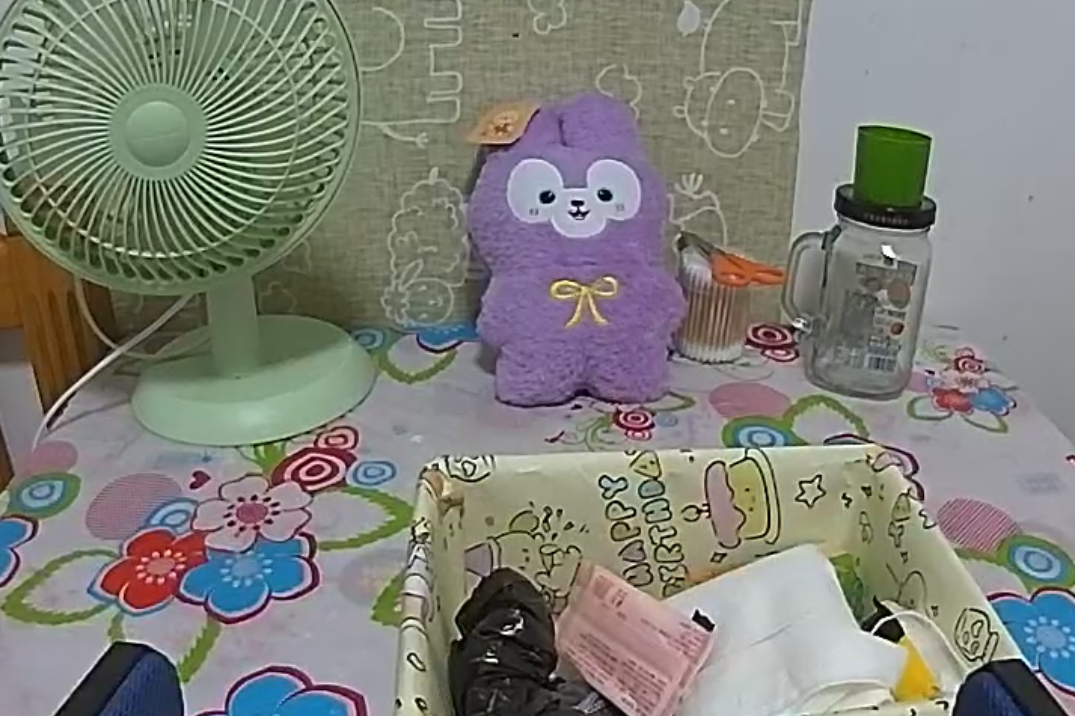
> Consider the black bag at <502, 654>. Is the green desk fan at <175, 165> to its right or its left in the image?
Left.
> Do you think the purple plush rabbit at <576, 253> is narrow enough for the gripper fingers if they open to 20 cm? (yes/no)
Yes.
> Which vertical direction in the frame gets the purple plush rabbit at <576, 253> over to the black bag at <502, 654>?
Down.
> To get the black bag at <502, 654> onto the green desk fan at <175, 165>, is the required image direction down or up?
Up.
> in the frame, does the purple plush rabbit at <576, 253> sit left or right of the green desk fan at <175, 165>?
Right.
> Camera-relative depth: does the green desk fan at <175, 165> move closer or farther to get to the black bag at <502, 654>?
Closer.
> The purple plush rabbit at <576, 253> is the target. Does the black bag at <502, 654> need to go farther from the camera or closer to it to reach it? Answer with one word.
Farther.
